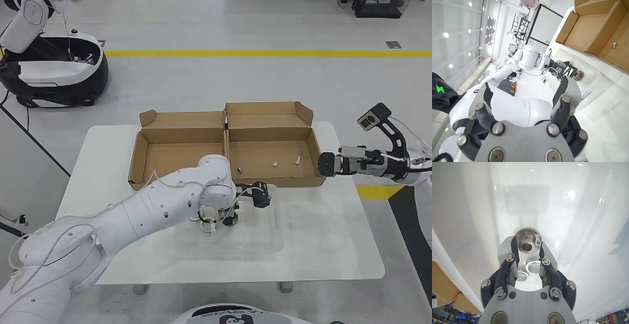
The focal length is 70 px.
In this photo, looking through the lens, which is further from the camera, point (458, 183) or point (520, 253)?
point (520, 253)

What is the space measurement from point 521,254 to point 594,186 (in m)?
0.175

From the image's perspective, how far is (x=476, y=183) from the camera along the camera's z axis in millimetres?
105

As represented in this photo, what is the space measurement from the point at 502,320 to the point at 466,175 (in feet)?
0.595

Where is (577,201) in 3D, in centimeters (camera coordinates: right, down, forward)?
(7.9, -6.7, 11.2)

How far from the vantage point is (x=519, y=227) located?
14.0cm

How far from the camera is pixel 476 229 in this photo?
0.148 metres

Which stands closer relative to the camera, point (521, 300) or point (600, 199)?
point (521, 300)

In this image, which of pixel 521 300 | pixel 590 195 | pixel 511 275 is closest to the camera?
pixel 521 300

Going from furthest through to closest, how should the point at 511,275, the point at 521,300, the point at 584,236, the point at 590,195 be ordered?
the point at 584,236
the point at 590,195
the point at 511,275
the point at 521,300

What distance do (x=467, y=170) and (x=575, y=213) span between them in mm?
181

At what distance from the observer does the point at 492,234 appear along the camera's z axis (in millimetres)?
153

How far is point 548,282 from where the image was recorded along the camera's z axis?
0.234 ft

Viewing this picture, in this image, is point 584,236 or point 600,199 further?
point 584,236

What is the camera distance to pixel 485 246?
0.170 m

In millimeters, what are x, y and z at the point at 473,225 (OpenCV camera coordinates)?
(-108, -38, 140)

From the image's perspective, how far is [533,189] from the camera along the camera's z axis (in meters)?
0.107

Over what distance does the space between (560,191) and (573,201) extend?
0.027 m

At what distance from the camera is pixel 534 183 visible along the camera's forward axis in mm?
103

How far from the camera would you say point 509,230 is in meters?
0.143

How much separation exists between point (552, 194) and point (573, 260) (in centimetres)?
15.3

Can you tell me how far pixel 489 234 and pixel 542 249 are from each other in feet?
0.375

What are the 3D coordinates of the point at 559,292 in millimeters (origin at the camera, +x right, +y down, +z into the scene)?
(26, 40, 59)
